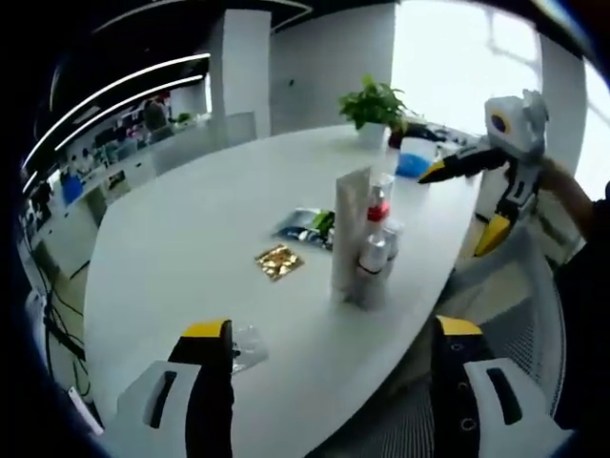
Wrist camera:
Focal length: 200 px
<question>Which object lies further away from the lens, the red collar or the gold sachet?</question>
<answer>gold sachet</answer>
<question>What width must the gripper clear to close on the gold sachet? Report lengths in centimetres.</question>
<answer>6.3</answer>
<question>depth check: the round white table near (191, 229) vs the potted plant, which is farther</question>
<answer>potted plant</answer>
